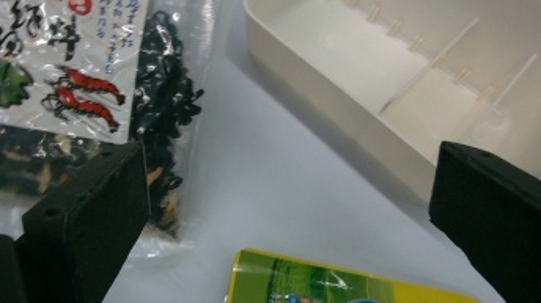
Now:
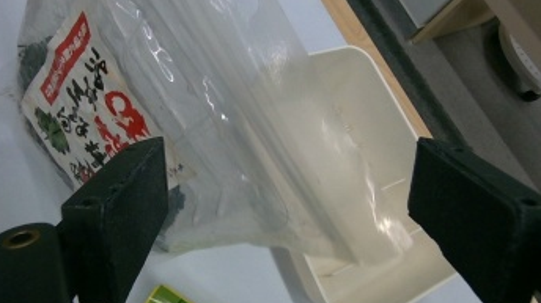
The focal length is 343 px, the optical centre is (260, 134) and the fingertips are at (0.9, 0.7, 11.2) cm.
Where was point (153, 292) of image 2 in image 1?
[236, 261]
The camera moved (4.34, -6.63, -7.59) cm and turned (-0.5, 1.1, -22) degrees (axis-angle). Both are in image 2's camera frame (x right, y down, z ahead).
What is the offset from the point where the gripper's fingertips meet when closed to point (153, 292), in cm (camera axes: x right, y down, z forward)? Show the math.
Same point in image 1: (236, 261)
Lens distortion: small
Corrected for the turn = (236, 261) rotated by (0.5, -1.1, 22) degrees = (184, 239)
Shift in y = 239 - 292 = -53 px
Pixels from centre = 239 - 134 = 105 px
Depth = (focal length * move down - pixels from centre * move ahead) / shift = (343 * (-6.63) - 105 * (-7.59)) / (-53) = (-2274.09 - (-796.95)) / (-53) = -1477.14 / (-53) = 27.9 cm
Right of the camera ≈ -8.8 cm
Down from the camera ≈ 13.0 cm
From the fingertips = (right, down, depth) - fingertips = (-8.8, 13.0, 27.9) - (0.9, 0.7, 11.2) = (-9.7, 12.3, 16.7) cm
Between the fingers? no
